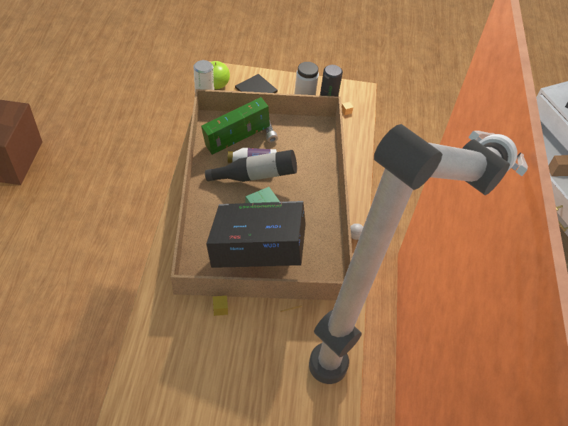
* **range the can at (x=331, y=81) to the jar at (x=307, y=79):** 0.2 ft
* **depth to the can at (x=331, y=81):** 5.6 ft
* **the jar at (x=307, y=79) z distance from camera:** 5.7 ft
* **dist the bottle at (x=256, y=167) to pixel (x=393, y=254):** 4.0 ft
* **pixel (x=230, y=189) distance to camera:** 5.3 ft
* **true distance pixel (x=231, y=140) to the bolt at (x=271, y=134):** 0.4 ft
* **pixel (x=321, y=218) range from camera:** 5.1 ft
